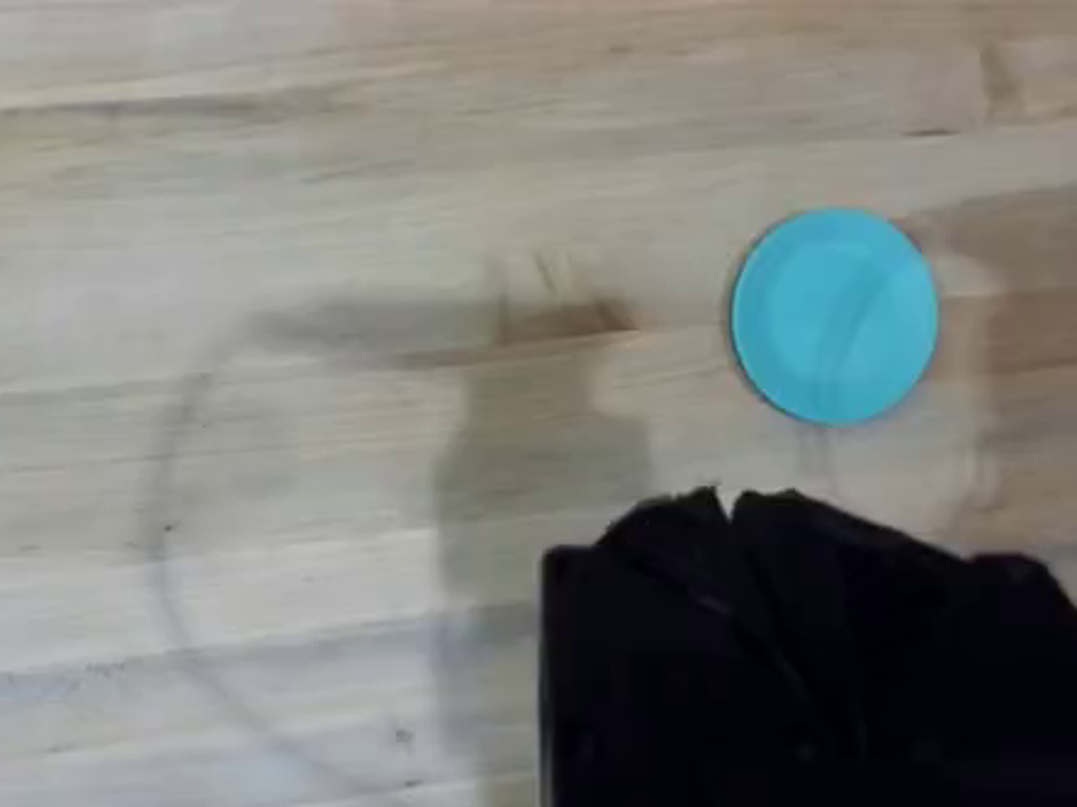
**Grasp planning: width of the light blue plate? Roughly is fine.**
11 centimeters

